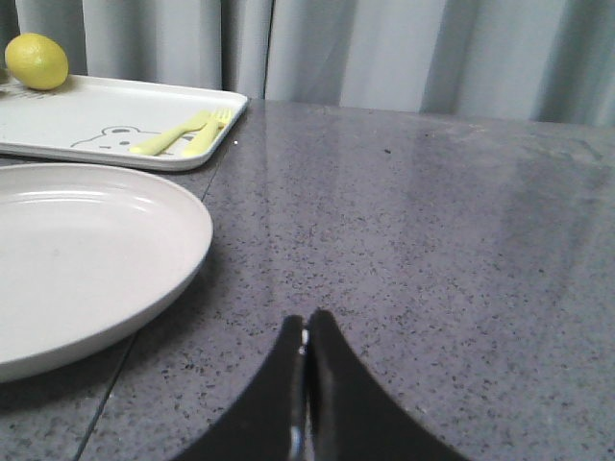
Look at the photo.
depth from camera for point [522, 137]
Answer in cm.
61.1

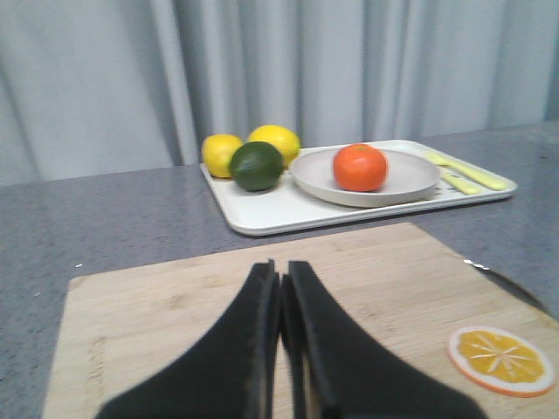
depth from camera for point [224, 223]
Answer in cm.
49.1

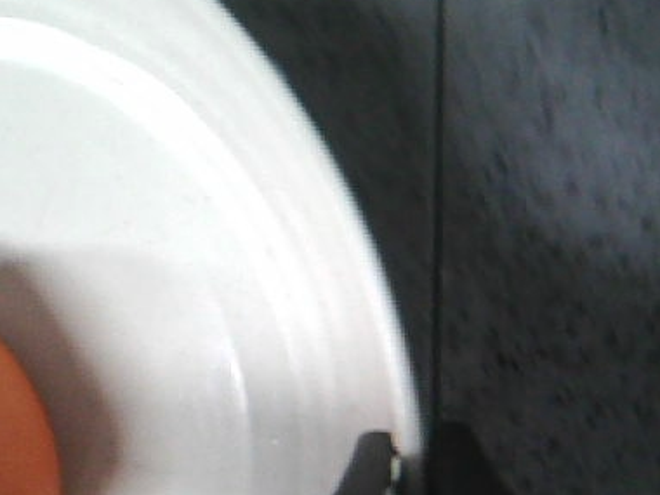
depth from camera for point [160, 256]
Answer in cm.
16.5

